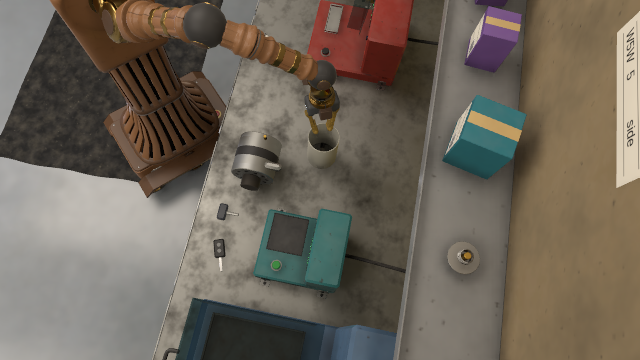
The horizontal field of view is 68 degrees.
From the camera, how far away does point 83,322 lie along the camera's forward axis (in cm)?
215.3

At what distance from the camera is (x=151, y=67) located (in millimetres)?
1618

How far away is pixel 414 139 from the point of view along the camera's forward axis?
154.4 centimetres

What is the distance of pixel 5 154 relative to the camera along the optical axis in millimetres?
2380

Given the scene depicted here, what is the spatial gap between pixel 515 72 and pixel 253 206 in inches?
33.39

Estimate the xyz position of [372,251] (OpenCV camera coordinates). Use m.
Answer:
(0.159, 0.216, 1.423)

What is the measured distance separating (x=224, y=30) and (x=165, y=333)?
0.849 metres

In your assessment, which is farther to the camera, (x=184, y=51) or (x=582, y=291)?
(x=184, y=51)

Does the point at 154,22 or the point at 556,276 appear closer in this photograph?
the point at 556,276

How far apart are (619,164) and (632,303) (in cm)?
15.8

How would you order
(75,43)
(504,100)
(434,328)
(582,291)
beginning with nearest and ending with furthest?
(582,291) → (434,328) → (504,100) → (75,43)

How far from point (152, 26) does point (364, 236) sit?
2.689 ft

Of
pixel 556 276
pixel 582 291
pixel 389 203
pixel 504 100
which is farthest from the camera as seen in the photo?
pixel 389 203

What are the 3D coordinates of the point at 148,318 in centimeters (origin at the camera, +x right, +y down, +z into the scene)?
(-79.0, 63.8, 217.0)

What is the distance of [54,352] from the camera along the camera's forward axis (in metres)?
2.109

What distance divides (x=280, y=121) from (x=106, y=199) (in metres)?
1.254

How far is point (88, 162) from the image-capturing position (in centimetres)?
238.1

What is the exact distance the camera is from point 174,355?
4.297 feet

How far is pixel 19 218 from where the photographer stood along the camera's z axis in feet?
7.505

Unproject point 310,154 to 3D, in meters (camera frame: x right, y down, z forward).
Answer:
(-0.029, -0.077, 1.425)

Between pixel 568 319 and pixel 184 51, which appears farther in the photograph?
pixel 184 51

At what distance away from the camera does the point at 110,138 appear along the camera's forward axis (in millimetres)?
2428

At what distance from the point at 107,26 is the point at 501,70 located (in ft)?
3.086
